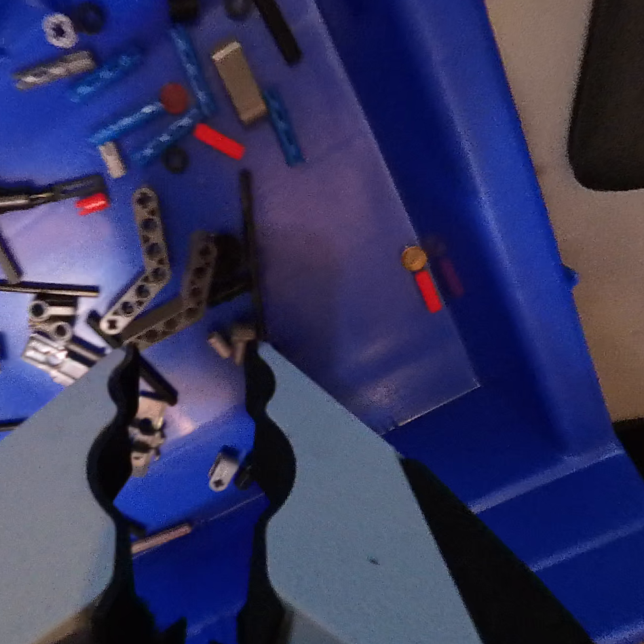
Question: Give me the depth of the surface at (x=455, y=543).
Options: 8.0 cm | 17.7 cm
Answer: 8.0 cm

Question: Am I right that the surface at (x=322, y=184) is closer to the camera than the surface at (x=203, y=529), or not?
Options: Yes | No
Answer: Yes

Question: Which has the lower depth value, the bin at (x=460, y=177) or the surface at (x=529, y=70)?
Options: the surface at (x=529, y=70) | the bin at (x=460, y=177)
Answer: the bin at (x=460, y=177)

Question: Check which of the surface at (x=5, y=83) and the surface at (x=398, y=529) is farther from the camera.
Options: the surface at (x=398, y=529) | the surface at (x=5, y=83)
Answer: the surface at (x=5, y=83)

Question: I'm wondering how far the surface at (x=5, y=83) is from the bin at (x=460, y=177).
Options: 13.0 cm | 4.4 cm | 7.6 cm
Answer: 13.0 cm

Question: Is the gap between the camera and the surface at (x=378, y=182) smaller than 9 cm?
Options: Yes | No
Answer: No

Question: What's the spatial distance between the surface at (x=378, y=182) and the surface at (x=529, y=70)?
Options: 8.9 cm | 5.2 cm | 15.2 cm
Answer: 5.2 cm

